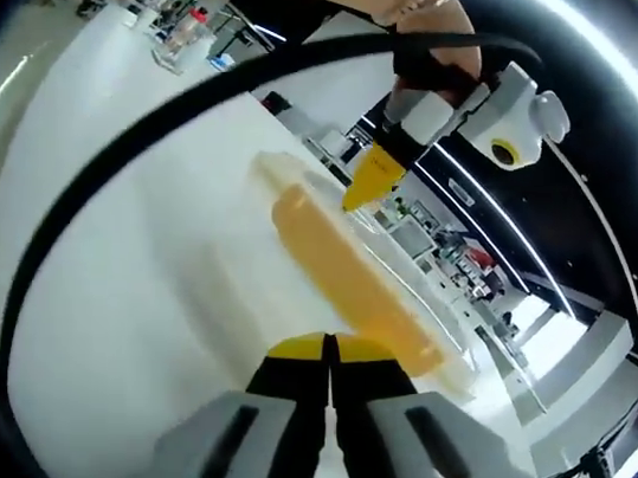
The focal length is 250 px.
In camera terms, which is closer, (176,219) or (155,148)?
(176,219)

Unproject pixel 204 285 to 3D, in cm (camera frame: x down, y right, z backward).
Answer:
(2.8, -6.7, -13.4)

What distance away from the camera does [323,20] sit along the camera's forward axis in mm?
2803

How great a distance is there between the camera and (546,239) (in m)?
3.000

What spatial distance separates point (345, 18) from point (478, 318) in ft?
14.407

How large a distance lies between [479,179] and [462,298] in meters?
2.635

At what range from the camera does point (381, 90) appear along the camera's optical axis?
3165 millimetres

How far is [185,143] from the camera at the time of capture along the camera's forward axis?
23.7cm

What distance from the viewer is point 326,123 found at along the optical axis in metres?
3.017

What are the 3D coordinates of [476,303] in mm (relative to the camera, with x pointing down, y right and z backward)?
(1071, 2497, -3338)

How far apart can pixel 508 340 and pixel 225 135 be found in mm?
5789

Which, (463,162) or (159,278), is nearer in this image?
(159,278)

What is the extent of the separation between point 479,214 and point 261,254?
17.384 feet

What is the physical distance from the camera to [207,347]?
0.106m

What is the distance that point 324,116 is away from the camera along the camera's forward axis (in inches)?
113.44

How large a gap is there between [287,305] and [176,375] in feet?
0.348

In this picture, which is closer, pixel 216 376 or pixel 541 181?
pixel 216 376

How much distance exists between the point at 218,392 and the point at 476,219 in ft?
17.673

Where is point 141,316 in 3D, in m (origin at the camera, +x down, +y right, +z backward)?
(0.036, -0.080, -0.088)

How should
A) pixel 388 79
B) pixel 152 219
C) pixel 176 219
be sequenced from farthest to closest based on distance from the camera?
1. pixel 388 79
2. pixel 176 219
3. pixel 152 219

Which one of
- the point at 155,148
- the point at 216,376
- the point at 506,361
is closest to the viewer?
the point at 216,376

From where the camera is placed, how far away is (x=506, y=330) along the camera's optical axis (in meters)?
3.434

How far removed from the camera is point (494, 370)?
648 mm
